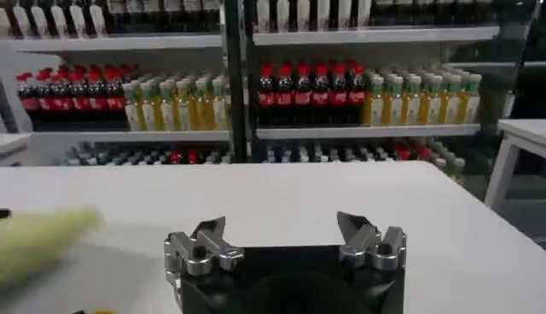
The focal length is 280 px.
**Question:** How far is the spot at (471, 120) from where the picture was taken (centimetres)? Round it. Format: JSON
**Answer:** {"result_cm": 112}

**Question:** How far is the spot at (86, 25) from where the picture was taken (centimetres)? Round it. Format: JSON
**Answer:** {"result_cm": 108}

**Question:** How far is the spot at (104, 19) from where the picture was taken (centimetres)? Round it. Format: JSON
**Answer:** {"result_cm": 107}

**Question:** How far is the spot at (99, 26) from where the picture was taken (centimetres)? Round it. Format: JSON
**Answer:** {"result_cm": 108}

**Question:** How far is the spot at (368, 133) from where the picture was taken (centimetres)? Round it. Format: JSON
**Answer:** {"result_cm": 113}

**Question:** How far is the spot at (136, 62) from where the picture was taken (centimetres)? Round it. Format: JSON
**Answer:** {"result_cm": 137}

